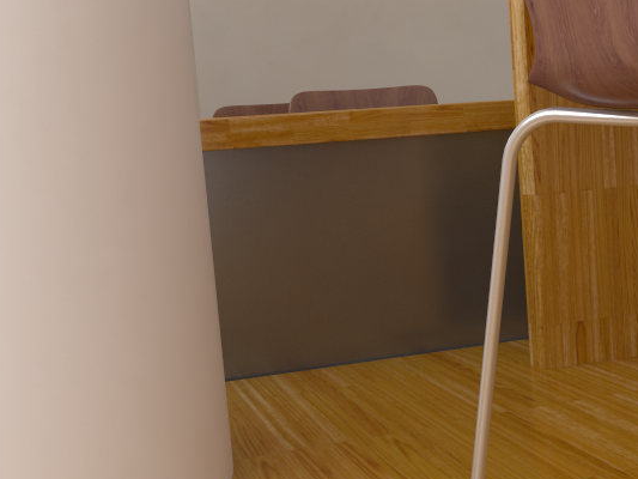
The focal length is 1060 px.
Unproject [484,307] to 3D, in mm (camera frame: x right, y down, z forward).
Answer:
(282, 116, 1795)

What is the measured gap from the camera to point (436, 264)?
1770 millimetres

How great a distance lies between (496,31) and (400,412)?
12458 mm

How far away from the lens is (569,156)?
154 centimetres

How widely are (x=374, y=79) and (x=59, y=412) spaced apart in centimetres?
1223

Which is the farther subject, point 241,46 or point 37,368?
point 241,46

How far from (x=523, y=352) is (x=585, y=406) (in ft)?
1.21

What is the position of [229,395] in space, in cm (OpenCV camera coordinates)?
(-13, 23, 158)

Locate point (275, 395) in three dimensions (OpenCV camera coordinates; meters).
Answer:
(-0.06, 0.23, 1.56)

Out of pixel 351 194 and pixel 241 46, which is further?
pixel 241 46

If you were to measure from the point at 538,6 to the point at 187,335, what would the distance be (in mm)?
497

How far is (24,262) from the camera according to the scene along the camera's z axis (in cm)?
96

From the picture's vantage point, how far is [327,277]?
1.73 metres

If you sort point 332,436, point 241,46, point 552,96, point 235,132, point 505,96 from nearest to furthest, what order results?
point 332,436, point 552,96, point 235,132, point 241,46, point 505,96

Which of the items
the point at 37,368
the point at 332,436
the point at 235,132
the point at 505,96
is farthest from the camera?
the point at 505,96

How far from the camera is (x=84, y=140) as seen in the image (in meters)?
0.98

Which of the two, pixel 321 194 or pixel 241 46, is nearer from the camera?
pixel 321 194

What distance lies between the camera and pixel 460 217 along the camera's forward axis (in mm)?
1775

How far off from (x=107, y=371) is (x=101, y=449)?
7cm

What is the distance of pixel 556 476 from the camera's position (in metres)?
1.07

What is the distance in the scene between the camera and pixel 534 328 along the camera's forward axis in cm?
157

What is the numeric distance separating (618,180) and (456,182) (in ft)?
0.98

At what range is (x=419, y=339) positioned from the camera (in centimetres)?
177
